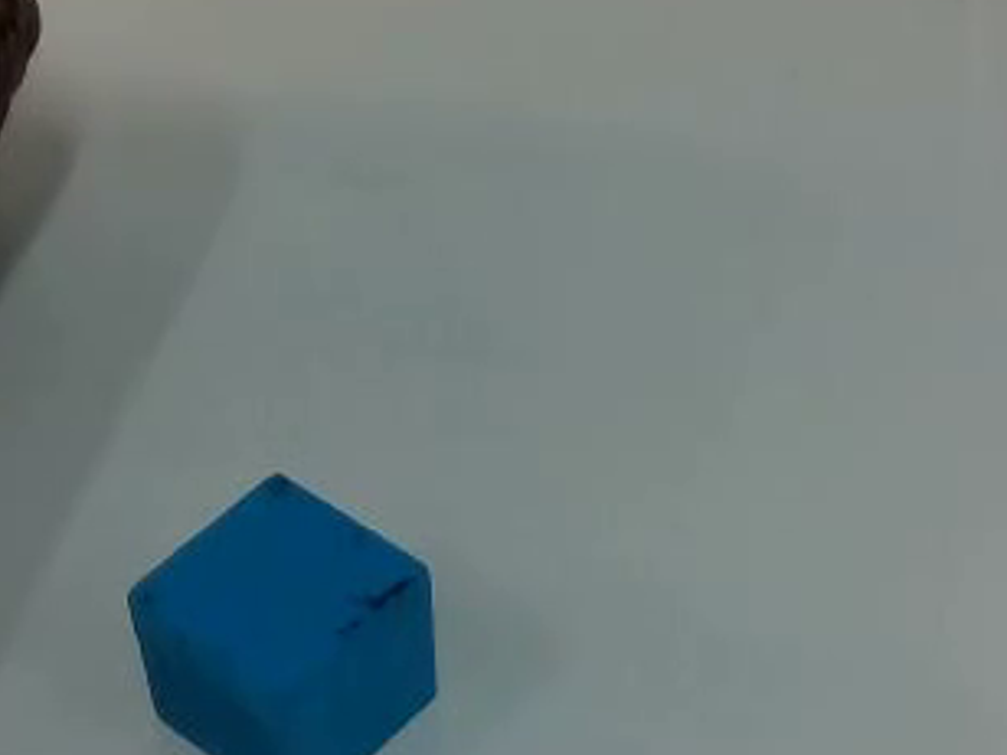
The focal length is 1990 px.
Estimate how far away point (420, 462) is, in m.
0.544
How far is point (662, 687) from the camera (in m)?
0.491
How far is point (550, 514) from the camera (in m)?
0.530
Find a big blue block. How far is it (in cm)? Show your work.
Location: (286, 638)
Edge pixels: (194, 536), (385, 742)
Size in pixels = sqrt((385 - 194)^2 + (742 - 536)^2) = 281 px
Actual size: about 6.7 cm
Depth = focal length * actual size / size in pixels = 1990 * 6.7 / 281 = 47.4 cm
